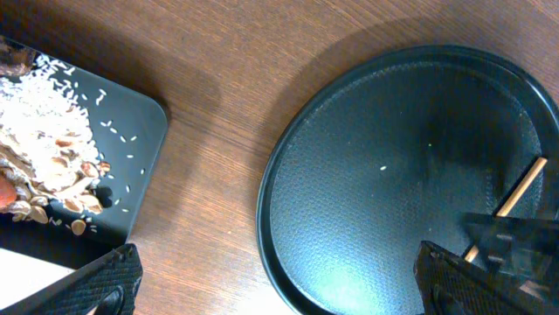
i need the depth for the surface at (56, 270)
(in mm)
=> 315 mm
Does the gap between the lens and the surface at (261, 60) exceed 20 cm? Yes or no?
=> Yes
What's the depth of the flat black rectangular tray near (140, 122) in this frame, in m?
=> 0.282 m
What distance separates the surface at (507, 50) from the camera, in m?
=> 0.304 m
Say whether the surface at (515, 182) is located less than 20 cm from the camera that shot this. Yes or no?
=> No
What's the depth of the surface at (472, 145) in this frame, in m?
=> 0.325 m
